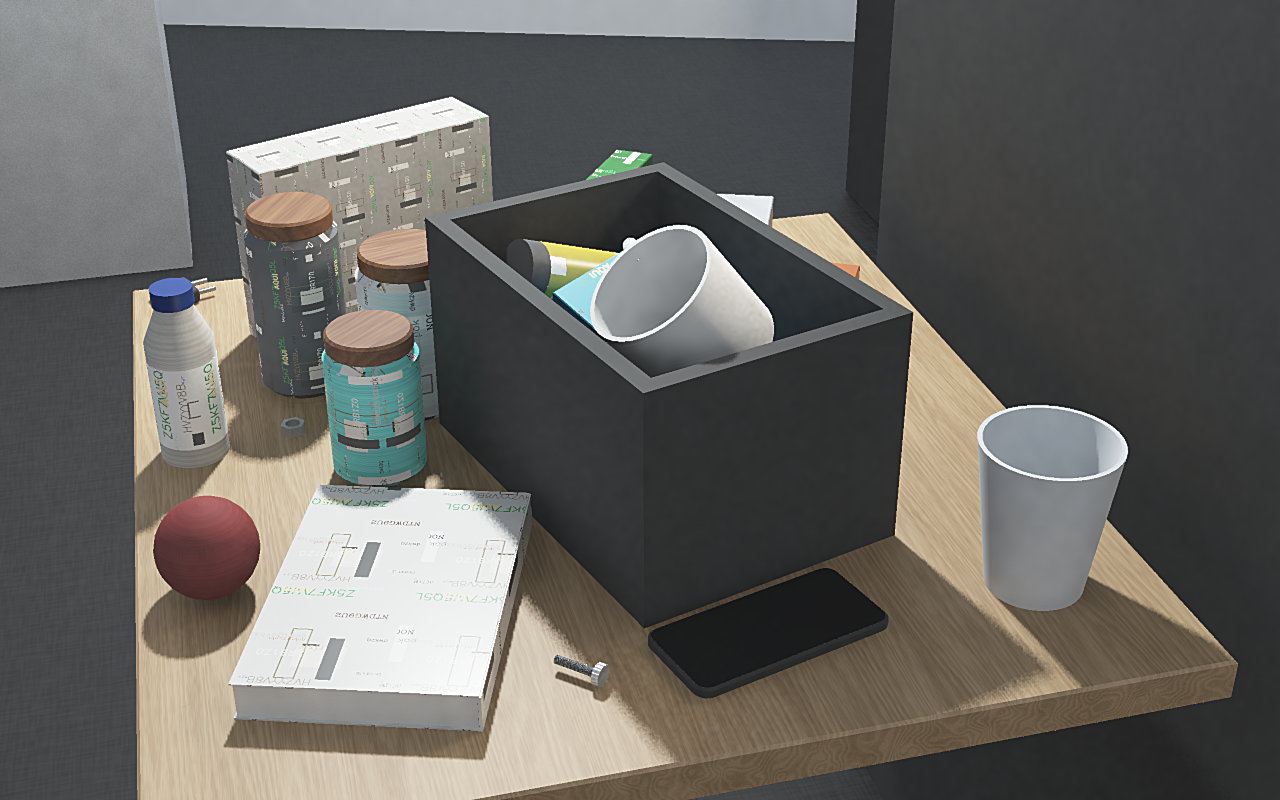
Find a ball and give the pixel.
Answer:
(206, 547)

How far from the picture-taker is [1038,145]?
4.343ft

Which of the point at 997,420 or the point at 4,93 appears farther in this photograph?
the point at 4,93

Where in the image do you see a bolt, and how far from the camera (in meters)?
(594, 673), 1.009 meters

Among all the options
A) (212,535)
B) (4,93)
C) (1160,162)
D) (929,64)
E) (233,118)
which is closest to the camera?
(212,535)

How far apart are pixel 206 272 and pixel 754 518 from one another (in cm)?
220.7

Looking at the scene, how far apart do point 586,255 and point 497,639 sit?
321mm

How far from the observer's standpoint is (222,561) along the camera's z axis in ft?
3.475

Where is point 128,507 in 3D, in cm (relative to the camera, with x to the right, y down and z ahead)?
(-72.6, 15.3, 240.6)

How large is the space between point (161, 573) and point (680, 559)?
32.8 centimetres

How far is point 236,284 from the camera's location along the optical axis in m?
1.503

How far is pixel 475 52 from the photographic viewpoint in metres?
4.184

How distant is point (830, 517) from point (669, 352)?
16.9 centimetres

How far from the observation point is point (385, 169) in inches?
53.84

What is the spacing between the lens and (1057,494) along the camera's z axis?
40.26 inches

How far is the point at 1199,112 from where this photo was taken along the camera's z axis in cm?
110.1

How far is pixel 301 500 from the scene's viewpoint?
1197 mm

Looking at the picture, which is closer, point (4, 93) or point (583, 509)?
point (583, 509)

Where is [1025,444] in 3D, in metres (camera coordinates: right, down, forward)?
(0.251, 0.029, 1.102)
